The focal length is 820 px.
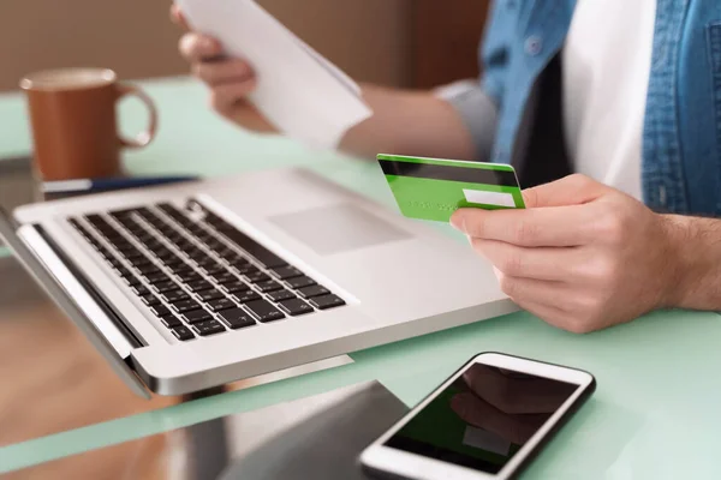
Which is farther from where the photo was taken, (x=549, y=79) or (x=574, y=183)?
(x=549, y=79)

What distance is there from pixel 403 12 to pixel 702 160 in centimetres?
203

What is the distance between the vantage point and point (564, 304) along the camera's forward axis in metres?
0.55

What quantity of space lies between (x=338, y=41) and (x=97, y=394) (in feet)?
7.50

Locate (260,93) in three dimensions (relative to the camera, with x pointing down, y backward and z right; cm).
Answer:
(-17, -93, -11)

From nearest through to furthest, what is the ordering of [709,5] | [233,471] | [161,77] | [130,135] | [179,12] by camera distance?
1. [233,471]
2. [709,5]
3. [179,12]
4. [130,135]
5. [161,77]

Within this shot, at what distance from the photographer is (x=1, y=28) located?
2.19m

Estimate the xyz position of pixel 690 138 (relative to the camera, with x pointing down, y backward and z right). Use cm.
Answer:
(-10, -81, 33)

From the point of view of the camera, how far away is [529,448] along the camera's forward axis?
41 cm

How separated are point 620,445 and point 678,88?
18.7 inches

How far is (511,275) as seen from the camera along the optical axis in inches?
22.0

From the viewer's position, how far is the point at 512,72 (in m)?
1.04

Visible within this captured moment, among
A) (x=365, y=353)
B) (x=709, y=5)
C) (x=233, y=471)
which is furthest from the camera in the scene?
(x=709, y=5)

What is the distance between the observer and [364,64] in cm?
273

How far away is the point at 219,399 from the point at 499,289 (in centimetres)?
22

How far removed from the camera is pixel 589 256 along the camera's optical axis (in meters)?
0.54

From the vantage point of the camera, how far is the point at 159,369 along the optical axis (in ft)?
1.59

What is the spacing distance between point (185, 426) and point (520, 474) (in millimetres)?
192

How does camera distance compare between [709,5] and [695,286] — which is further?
[709,5]

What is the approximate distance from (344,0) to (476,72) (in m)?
0.48

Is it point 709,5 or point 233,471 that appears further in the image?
point 709,5

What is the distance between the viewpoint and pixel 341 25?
8.68ft

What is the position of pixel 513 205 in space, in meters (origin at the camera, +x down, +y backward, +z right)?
(-0.02, -0.53, 0.10)
